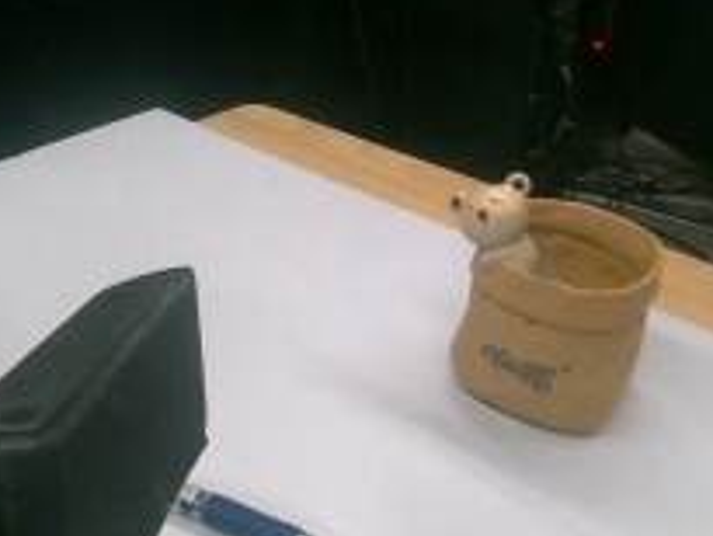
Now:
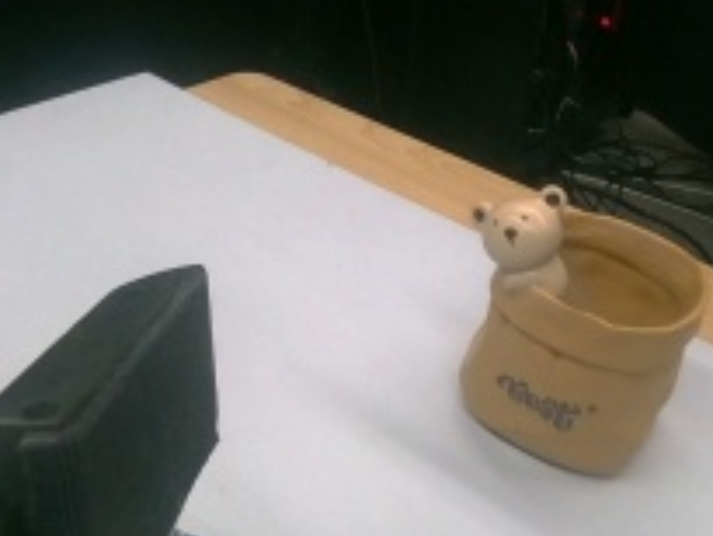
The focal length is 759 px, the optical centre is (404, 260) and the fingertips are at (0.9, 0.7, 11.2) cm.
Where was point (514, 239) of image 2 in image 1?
[486, 220]
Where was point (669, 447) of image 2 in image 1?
[642, 406]
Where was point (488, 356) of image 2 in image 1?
[472, 330]
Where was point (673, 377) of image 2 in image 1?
[637, 336]
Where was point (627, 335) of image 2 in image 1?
[590, 298]
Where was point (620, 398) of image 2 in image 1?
[589, 357]
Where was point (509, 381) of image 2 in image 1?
[492, 350]
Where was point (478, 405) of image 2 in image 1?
[466, 377]
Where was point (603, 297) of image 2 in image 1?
[574, 274]
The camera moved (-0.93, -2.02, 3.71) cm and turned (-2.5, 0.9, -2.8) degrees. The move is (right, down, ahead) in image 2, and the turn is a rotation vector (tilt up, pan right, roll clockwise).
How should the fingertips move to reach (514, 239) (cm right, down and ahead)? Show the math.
In image 1: (486, 220)
Lens distortion: small
Without the rotation = (486, 220) rotated by (2.5, -0.9, 2.8) degrees = (477, 191)
Disparity in y = 191 - 239 = -48 px
Pixels from centre = 191 - 260 = -69 px
Depth = (focal length · move down - pixels from centre · move ahead) / disparity = (759 · (-2.02) - (-69) · 3.71) / (-48) = (-1533.18 - (-255.99)) / (-48) = -1277.19 / (-48) = 26.6 cm
Right of the camera = (x - centre x) · depth / focal length = (514 - 404) · 26.6 / 759 = 3.9 cm
Down from the camera = (y - centre y) · depth / focal length = (239 - 260) · 26.6 / 759 = -0.7 cm
From the fingertips = (right, down, depth) - fingertips = (3.9, -0.7, 26.6) - (0.9, 0.7, 11.2) = (3.0, -1.4, 15.4) cm
Would the fingertips close on that exact spot? no
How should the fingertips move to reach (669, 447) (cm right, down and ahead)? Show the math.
In image 1: (642, 406)
Lens distortion: small
Without the rotation = (642, 406) rotated by (2.5, -0.9, 2.8) degrees = (621, 382)
Disparity in y = 382 - 447 = -65 px
Pixels from centre = 382 - 260 = 122 px
Depth = (focal length · move down - pixels from centre · move ahead) / disparity = (759 · (-2.02) - 122 · 3.71) / (-65) = (-1533.18 - 452.62) / (-65) = -1985.8 / (-65) = 30.6 cm
Right of the camera = (x - centre x) · depth / focal length = (669 - 404) · 30.6 / 759 = 10.7 cm
Down from the camera = (y - centre y) · depth / focal length = (447 - 260) · 30.6 / 759 = 7.5 cm
From the fingertips = (right, down, depth) - fingertips = (10.7, 7.5, 30.6) - (0.9, 0.7, 11.2) = (9.8, 6.8, 19.4) cm
Would the fingertips close on that exact spot? no
